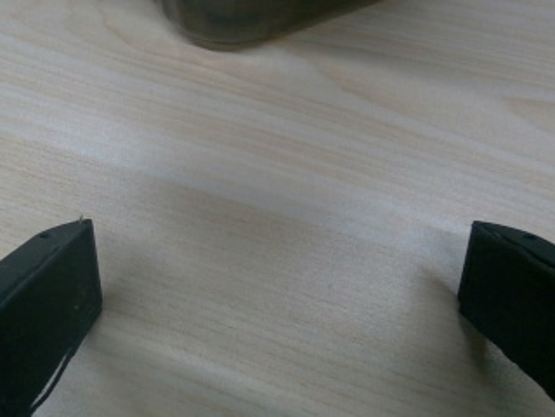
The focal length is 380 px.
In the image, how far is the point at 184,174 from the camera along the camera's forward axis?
11.3 cm

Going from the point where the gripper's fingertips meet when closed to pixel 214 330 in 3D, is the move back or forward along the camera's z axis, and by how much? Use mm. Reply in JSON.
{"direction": "back", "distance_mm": 20}

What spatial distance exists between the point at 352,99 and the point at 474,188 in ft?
0.156

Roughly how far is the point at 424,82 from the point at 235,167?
75 millimetres

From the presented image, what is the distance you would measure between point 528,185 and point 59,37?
170 millimetres

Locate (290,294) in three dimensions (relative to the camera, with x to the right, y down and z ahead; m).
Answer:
(0.003, 0.022, 0.099)

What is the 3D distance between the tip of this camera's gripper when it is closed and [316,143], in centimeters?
3.1

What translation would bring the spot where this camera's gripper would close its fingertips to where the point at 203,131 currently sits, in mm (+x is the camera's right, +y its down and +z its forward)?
(-23, -32, 8)

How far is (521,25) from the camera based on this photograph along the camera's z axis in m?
0.155

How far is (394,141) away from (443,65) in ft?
0.138

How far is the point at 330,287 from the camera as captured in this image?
0.330 ft

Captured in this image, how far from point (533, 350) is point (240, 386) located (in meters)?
0.059

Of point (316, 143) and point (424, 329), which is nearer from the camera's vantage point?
point (424, 329)

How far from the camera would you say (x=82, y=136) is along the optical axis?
117mm

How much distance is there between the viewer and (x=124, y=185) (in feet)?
0.360

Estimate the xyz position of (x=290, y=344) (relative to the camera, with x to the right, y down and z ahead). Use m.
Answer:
(0.003, 0.033, 0.093)

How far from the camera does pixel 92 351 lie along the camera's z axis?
0.088 m

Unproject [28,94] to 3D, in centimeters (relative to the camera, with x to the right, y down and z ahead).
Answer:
(-8.6, -3.9, 12.3)

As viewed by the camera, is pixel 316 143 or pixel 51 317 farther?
pixel 316 143

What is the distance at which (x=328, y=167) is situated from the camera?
11.8 cm

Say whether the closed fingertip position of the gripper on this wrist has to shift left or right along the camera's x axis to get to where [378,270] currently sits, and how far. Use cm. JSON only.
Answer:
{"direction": "right", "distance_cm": 2.8}

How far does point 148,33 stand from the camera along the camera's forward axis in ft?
0.461

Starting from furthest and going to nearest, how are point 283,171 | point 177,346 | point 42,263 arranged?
point 283,171 > point 177,346 > point 42,263

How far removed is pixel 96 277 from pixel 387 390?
71 mm

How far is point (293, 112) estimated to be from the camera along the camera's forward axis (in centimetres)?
12.7

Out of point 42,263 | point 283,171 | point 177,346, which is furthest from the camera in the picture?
point 283,171

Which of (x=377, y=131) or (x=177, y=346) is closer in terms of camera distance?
(x=177, y=346)
